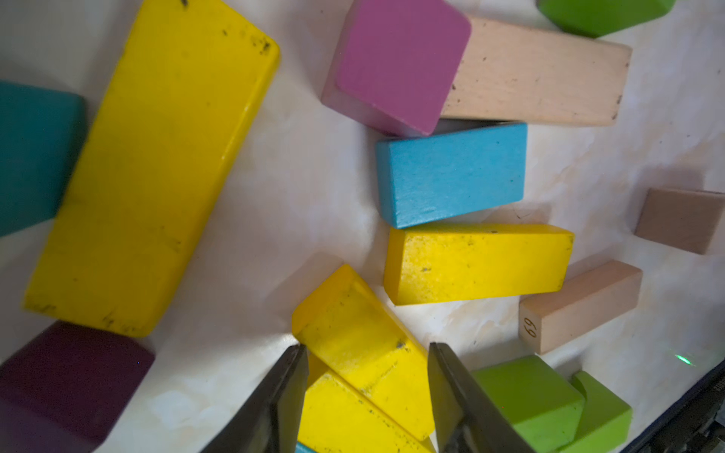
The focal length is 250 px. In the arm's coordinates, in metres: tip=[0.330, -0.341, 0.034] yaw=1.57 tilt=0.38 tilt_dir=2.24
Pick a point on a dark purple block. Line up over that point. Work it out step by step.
Dark purple block: pixel (71, 379)
Spot straight below the gripper: (360, 346)
Offset right in the picture ≈ -0.080 m
Offset up in the picture ≈ 0.018 m (measured in the arm's xy plane; from this camera angle, the point appears below the landing spot)
Picture right, in the arm's axes = (cos(yaw), sin(yaw)) = (cos(1.57), sin(1.57)) = (0.001, 1.000)
Picture up, in the arm's axes = (-sin(yaw), cos(yaw)) = (-1.000, 0.001)
Move = offset right * picture right + offset up * picture up = -0.080 * (0.001, 1.000) + 0.018 * (-1.000, 0.001) = (-0.018, -0.080) m
Goal = tip + move = (0.330, -0.341) + (-0.018, -0.080) = (0.312, -0.421) m
Distance to move = sqrt((-0.018)^2 + (-0.080)^2) = 0.082 m
Lined up to begin with (within 0.02 m)? 0.082 >= 0.02, so no
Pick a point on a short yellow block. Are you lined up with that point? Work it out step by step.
Short yellow block: pixel (449, 261)
Spot straight below the gripper: (360, 346)
Offset right in the picture ≈ 0.039 m
Offset up in the picture ≈ 0.030 m
Picture right, in the arm's axes = (cos(yaw), sin(yaw)) = (cos(1.57), sin(1.57)) = (0.001, 1.000)
Picture up, in the arm's axes = (-sin(yaw), cos(yaw)) = (-1.000, 0.001)
Move = offset right * picture right + offset up * picture up = 0.039 * (0.001, 1.000) + 0.030 * (-1.000, 0.001) = (-0.030, 0.039) m
Goal = tip + move = (0.330, -0.341) + (-0.030, 0.039) = (0.300, -0.302) m
Distance to move = sqrt((-0.030)^2 + 0.039^2) = 0.049 m
Lined up (within 0.02 m)? 0.049 >= 0.02, so no
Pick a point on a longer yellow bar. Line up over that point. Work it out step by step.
Longer yellow bar: pixel (197, 65)
Spot straight below the gripper: (360, 346)
Offset right in the picture ≈ -0.043 m
Offset up in the picture ≈ 0.092 m
Picture right, in the arm's axes = (cos(yaw), sin(yaw)) = (cos(1.57), sin(1.57)) = (0.001, 1.000)
Picture up, in the arm's axes = (-sin(yaw), cos(yaw)) = (-1.000, 0.001)
Move = offset right * picture right + offset up * picture up = -0.043 * (0.001, 1.000) + 0.092 * (-1.000, 0.001) = (-0.092, -0.043) m
Goal = tip + move = (0.330, -0.341) + (-0.092, -0.043) = (0.238, -0.384) m
Distance to move = sqrt((-0.092)^2 + (-0.043)^2) = 0.102 m
Lined up to begin with (within 0.02 m)? 0.102 >= 0.02, so no
